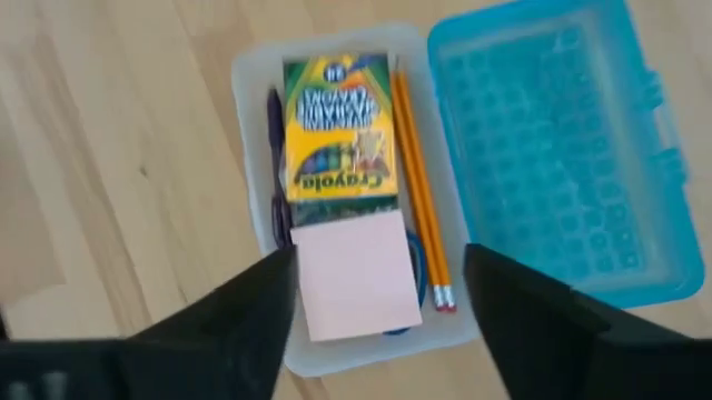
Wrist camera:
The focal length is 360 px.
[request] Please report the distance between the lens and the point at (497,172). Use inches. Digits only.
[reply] 10.5
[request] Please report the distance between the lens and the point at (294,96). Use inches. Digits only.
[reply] 9.4
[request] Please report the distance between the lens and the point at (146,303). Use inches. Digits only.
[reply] 10.0
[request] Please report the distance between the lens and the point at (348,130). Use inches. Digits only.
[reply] 9.1
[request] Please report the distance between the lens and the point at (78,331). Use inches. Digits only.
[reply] 9.9
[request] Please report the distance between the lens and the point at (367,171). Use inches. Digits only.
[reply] 9.0
